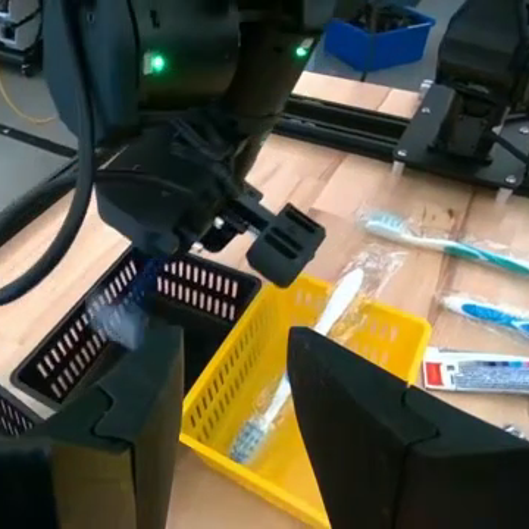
Q1. do i go right to grab the small white tube at (457, 372)?
A1. yep

Q2. Along the direction of approach, how far does the small white tube at (457, 372) lie ahead of the tips (millimetres)? No need to be exact. Reply in plain English.
A2. I'd say 203 mm.

